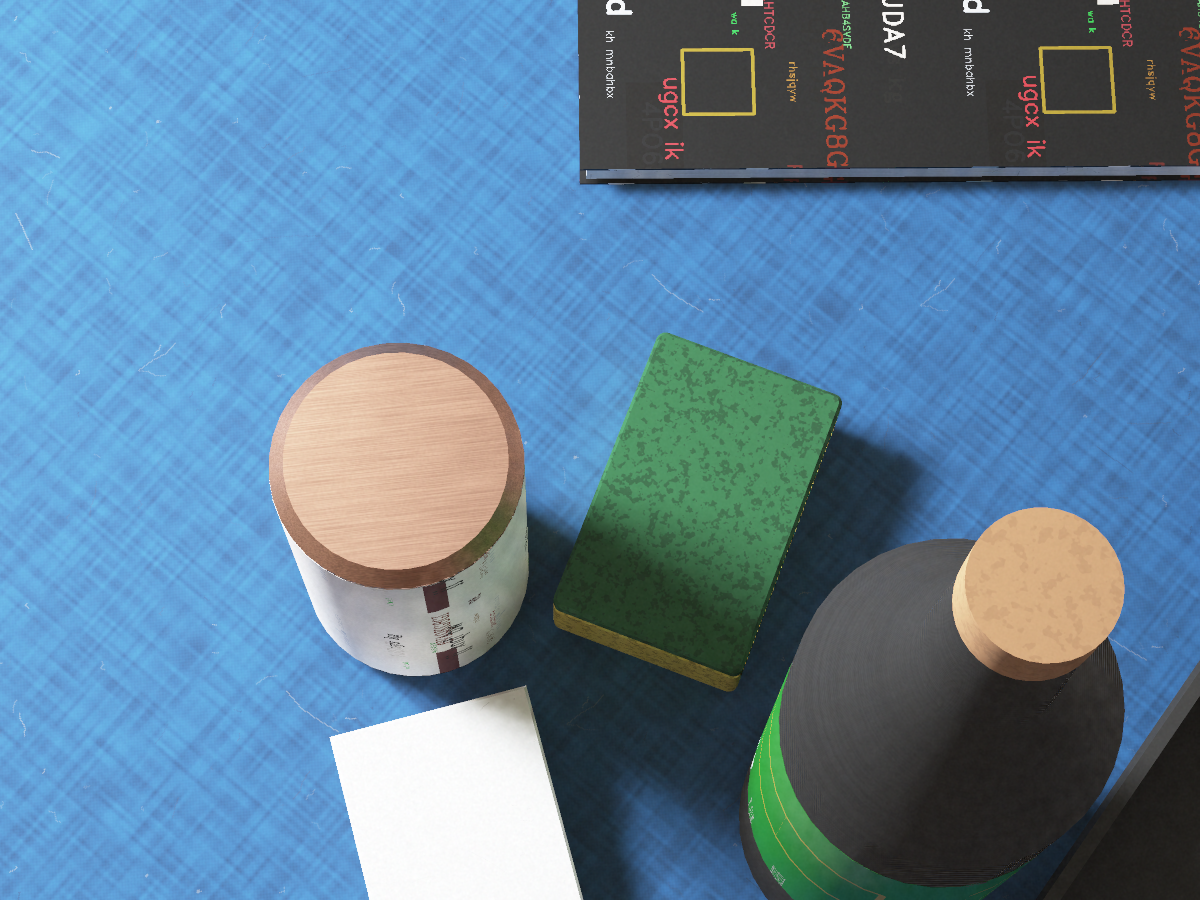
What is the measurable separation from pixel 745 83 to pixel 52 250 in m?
0.221

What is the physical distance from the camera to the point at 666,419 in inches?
31.68

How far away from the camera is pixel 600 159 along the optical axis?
2.774 feet

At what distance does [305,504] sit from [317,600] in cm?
7.0

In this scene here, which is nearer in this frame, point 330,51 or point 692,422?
point 692,422

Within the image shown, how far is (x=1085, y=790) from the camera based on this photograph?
0.611 metres

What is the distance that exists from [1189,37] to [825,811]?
1.116 feet

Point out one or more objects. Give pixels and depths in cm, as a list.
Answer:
- sponge (695, 511): 79.7 cm
- can (404, 506): 70.1 cm

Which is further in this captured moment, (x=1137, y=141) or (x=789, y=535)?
(x=1137, y=141)

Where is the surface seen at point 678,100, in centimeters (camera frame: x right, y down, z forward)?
(2.4, -10.8, 85.1)

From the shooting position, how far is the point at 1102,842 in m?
0.800

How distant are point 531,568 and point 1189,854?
21.0 centimetres

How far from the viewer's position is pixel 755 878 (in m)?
0.795

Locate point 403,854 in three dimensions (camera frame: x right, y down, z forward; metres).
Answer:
(-0.055, 0.114, 0.773)

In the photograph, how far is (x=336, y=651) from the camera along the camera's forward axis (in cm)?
81.5

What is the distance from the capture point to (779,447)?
80.3 cm

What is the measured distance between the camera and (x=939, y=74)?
855 mm
